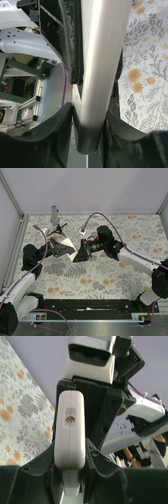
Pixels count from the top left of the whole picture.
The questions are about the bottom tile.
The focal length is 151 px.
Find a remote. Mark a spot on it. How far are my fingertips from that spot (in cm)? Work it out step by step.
Where the fingertips would meet: at (73, 440), depth ≈ 14.9 cm
Remote: at (69, 431), depth ≈ 9.3 cm
Forward = object depth − fingertip depth = 9.3 − 14.9 = -5.6 cm
Right of the fingertips ≈ -0.2 cm
Down from the fingertips ≈ -1.3 cm
Straight-line distance = √(forward² + right² + down²) = √((-5.6)² + (-0.2)² + (-1.3)²) = 5.8 cm
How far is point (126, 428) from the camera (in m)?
0.517
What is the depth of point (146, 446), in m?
1.030
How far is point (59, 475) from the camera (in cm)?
9.3
